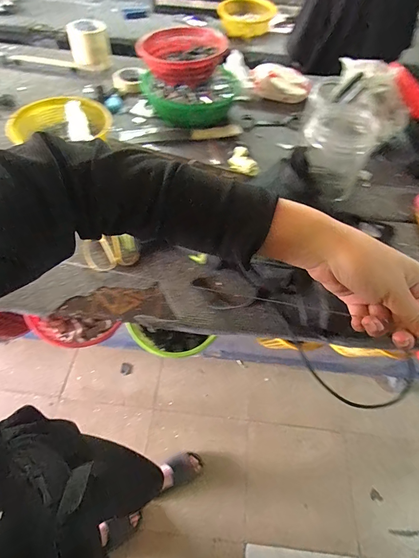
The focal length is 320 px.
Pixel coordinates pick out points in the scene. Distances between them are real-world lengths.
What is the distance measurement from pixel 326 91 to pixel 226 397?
3.787ft

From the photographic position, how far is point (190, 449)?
1.273m

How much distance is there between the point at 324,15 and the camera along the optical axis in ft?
3.355

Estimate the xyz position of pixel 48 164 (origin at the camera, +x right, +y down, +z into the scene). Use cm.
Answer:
(-12.5, -8.9, 25.1)

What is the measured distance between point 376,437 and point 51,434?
4.299 feet

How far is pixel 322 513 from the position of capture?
1.158 m

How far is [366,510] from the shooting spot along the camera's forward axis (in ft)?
3.843

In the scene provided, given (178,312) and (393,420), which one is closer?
(178,312)

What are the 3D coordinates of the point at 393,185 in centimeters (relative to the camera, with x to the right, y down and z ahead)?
(39.2, -20.0, 68.8)

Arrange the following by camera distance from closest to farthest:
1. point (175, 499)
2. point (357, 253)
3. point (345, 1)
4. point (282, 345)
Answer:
point (357, 253)
point (282, 345)
point (345, 1)
point (175, 499)

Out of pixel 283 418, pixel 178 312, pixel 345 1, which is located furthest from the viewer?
pixel 283 418

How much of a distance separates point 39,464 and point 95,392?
1062 millimetres

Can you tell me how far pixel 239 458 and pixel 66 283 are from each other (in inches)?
41.44

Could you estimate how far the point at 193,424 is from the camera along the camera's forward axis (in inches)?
52.25

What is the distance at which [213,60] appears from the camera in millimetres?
673

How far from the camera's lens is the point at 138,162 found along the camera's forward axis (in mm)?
267

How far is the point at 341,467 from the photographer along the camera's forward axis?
1.252 meters

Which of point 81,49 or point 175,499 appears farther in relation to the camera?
point 175,499

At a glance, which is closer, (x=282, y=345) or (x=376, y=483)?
(x=282, y=345)

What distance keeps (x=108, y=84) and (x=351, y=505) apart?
5.191 feet

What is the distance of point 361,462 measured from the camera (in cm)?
126.8

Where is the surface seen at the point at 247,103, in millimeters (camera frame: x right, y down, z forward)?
(96, -451, 831)

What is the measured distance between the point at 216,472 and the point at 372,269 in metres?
1.228
